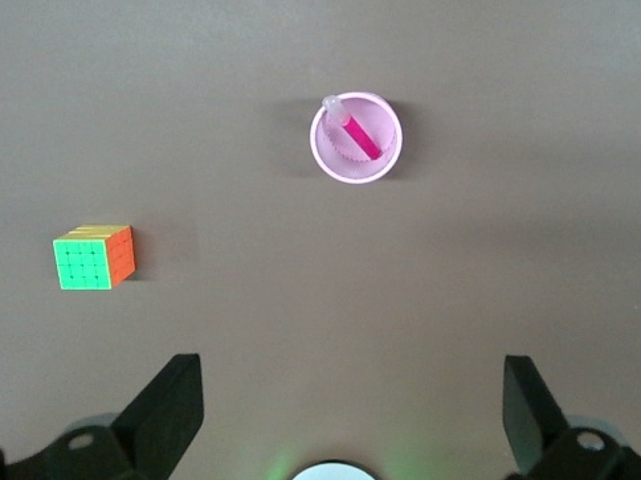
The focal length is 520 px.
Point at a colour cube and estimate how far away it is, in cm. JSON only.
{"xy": [94, 257], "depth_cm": 57.2}
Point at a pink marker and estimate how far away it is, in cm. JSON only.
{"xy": [335, 109], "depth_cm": 49.3}
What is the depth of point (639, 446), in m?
0.690
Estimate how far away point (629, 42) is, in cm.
57.2
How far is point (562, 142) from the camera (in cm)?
59.8
